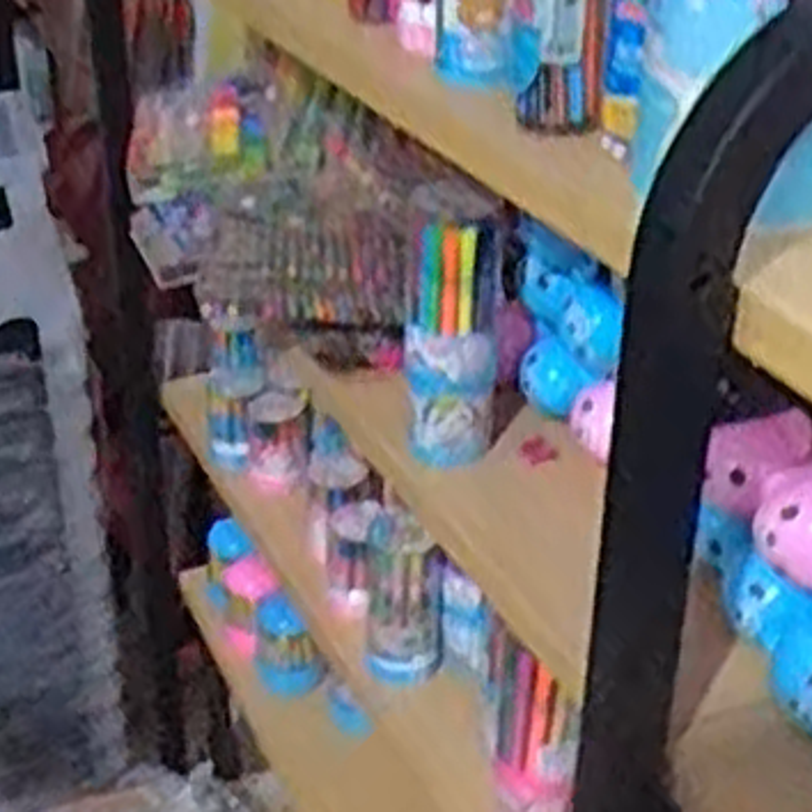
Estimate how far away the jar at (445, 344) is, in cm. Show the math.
Endpoints: (455, 222), (447, 467)
Actual span: about 15.1 cm
Apparent span = sqrt((455 - 447)^2 + (467 - 222)^2) = 245 px
Focal length: about 1450 px
Distance = focal length * actual span / apparent span = 1450 * 15.1 / 245 = 89.4 cm
